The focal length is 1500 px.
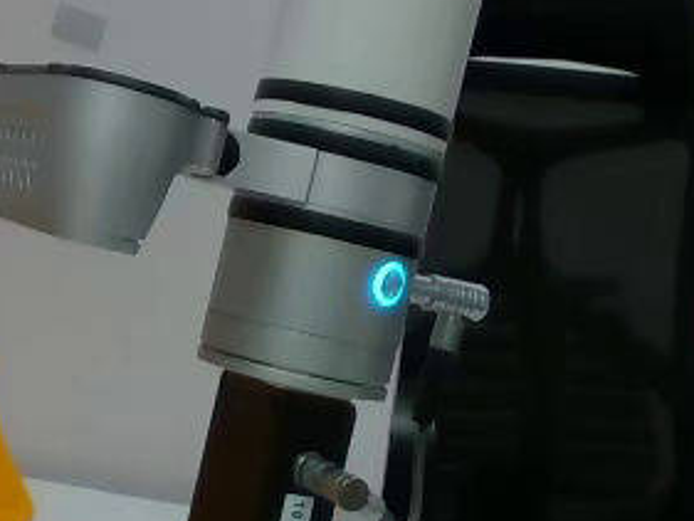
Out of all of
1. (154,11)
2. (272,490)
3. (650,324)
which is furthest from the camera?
(650,324)

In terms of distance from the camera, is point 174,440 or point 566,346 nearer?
point 174,440

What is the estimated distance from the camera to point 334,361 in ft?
1.345

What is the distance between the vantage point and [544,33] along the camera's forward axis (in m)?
1.890

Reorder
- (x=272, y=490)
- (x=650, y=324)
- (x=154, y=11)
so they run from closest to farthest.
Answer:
(x=272, y=490)
(x=154, y=11)
(x=650, y=324)

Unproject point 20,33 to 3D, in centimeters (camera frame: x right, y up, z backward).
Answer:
(-18.3, 12.8, -84.1)

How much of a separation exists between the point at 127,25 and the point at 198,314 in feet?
0.545

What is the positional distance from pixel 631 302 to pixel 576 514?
27.0 cm

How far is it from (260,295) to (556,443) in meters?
1.501

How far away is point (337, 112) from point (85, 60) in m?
0.457

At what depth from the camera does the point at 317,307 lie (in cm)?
41.0

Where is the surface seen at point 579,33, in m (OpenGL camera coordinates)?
(0.281, 0.276, -1.889)

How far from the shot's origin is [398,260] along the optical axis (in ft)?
1.383

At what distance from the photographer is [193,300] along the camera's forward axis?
2.790ft

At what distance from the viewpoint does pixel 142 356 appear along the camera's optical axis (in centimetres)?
85.6

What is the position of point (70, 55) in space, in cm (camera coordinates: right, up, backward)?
(-15.5, 11.5, -84.3)

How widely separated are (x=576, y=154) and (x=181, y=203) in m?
1.100

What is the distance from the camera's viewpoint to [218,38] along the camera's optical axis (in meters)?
0.835

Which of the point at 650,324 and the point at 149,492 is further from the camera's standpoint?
the point at 650,324

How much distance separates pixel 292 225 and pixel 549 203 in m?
1.485

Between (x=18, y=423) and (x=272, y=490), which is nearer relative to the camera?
(x=272, y=490)

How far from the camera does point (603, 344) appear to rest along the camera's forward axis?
6.133 feet

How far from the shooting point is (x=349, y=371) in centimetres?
41.2
